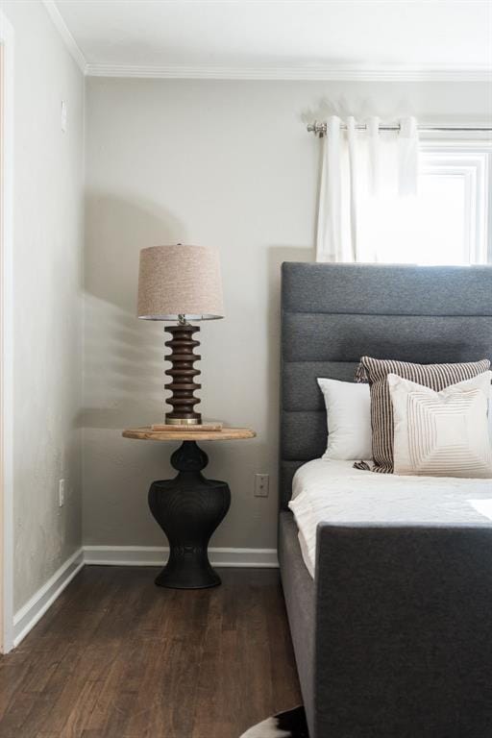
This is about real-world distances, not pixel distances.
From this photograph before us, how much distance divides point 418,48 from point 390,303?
4.00ft

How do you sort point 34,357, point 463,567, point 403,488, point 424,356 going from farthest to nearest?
point 424,356 > point 34,357 > point 403,488 > point 463,567

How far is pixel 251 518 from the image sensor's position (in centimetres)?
411

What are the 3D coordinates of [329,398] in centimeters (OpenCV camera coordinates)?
(39, 14, 371)

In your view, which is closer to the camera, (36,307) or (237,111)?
(36,307)

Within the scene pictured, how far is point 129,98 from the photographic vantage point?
4113 mm

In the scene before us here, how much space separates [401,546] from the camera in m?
1.83

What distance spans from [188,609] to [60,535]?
2.35 feet

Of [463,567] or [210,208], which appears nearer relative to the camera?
[463,567]

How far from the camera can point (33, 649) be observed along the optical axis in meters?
2.84

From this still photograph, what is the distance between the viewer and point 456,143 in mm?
4113

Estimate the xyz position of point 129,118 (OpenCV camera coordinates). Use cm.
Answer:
(-60, -129, 411)

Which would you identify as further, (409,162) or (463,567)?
(409,162)

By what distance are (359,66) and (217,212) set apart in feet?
3.37

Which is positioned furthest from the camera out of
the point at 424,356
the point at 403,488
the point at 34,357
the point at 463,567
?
the point at 424,356

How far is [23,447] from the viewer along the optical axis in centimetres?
302

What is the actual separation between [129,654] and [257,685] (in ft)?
1.67

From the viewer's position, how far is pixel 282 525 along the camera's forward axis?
3.55 m

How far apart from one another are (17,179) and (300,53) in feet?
5.55

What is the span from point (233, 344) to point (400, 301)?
87 cm

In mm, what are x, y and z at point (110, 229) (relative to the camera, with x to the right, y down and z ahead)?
(-695, -720, 4117)

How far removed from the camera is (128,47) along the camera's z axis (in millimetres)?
3844

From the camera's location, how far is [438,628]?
182cm
